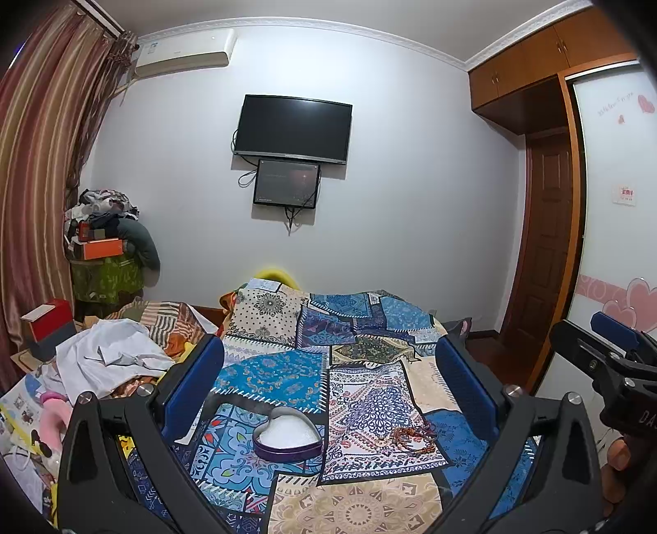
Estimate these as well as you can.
From the camera's viewpoint, the closer of the spot at (380, 285) and the spot at (271, 110) is the spot at (271, 110).
Checking the spot at (234, 361) against the spot at (481, 100), the farther from the camera turns out to be the spot at (481, 100).
When the spot at (424, 368) and the spot at (481, 118) are compared by distance to the camera, the closer is the spot at (424, 368).
The distance between the lens and the spot at (147, 346) is 0.71 m.
Taking depth into account, the spot at (271, 110) and the spot at (234, 361) are 1.50 m apart.
The vector from the spot at (380, 285) to the spot at (481, 100) has a length of 1.79 m.
